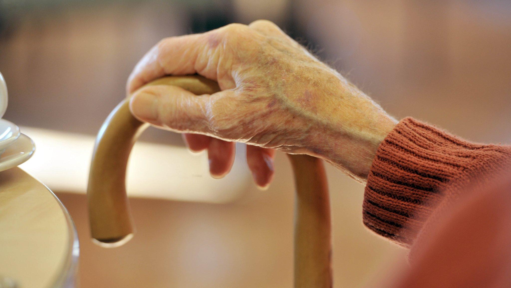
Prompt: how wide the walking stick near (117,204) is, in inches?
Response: Maybe 5.1 inches.

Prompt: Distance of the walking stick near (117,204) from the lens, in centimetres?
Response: I'd say 31.3 centimetres.

